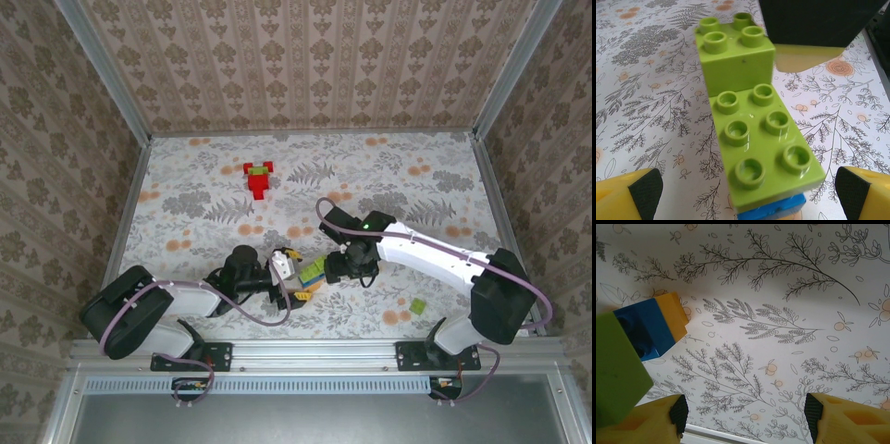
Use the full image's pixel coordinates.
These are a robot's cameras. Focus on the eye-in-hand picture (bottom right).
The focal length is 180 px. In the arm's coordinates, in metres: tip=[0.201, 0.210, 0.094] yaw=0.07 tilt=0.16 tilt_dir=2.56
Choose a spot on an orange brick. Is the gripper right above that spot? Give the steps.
Orange brick: at (674, 315)
Spot straight below the gripper: (756, 341)
Error right in the picture ≈ -0.066 m
Error up in the picture ≈ 0.031 m
Picture right, in the arm's axes = (cos(yaw), sin(yaw)) = (cos(0.07), sin(0.07)) = (0.998, 0.070)
Picture up, in the arm's axes = (-sin(yaw), cos(yaw)) = (-0.070, 0.998)
Move = error right · picture right + error up · picture up = -0.066 · (0.998, 0.070) + 0.031 · (-0.070, 0.998) = (-0.068, 0.026) m
Target = tip + move = (0.201, 0.210) + (-0.068, 0.026) = (0.133, 0.236) m
Distance to move = √((-0.068)² + 0.026²) = 0.073 m
Lined up (within 0.02 m)? 0.073 ≥ 0.02, so no
